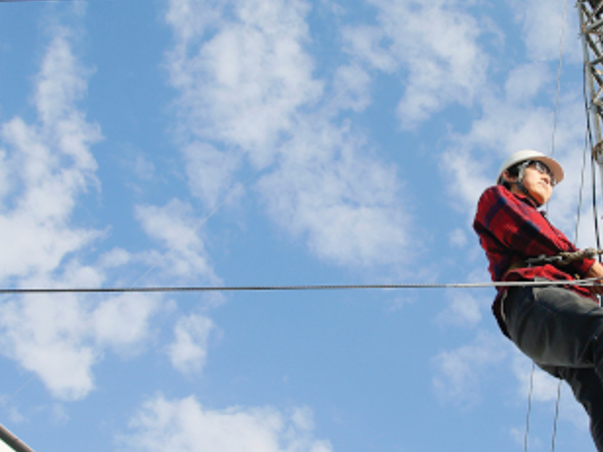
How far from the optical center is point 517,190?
6.07 metres

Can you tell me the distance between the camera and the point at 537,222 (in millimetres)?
5290

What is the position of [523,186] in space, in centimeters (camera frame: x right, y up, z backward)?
(159, 28, -601)

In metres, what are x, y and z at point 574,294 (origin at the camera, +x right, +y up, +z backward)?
(1.59, -0.40, -4.84)

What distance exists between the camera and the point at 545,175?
619cm

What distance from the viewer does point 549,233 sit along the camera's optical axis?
524cm

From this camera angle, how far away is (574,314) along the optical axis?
4.63 m

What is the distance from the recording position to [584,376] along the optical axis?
16.1ft

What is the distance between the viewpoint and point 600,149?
612 cm

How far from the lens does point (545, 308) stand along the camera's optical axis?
4807 millimetres

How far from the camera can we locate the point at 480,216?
5565 millimetres
